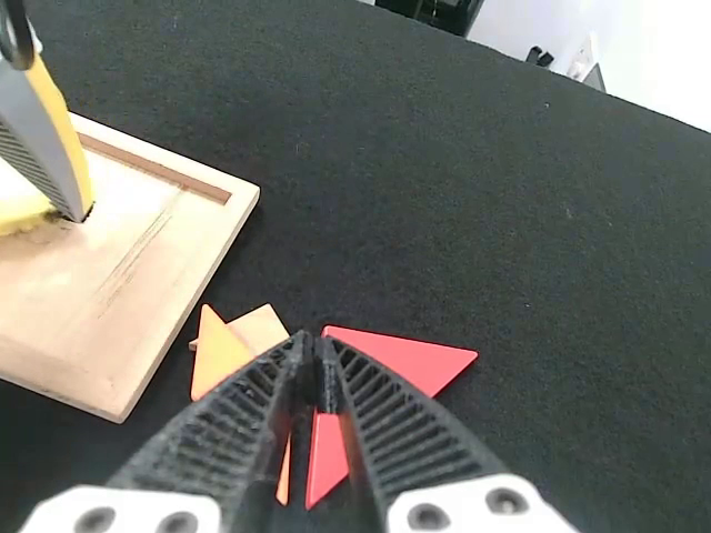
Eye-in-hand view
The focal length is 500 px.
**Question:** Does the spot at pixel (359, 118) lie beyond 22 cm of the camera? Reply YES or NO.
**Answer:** YES

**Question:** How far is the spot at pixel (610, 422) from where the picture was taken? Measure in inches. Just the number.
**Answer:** 8

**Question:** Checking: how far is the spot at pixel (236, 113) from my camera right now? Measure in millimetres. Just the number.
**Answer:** 263

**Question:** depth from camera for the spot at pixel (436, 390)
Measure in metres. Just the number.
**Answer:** 0.20

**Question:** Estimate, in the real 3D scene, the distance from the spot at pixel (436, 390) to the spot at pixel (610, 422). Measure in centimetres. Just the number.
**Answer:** 8

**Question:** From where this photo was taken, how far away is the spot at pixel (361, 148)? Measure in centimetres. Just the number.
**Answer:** 27

